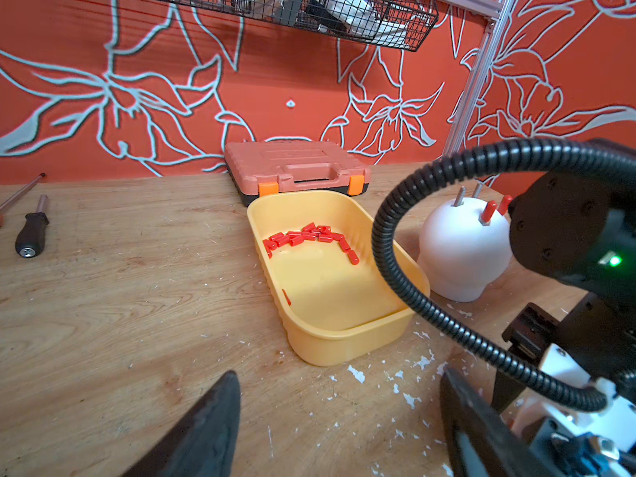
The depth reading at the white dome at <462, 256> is 320 mm.
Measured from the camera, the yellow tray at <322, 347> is 240 mm away.
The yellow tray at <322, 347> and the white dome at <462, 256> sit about 205 mm from each other.
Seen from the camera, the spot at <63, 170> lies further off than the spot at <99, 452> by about 276 mm.
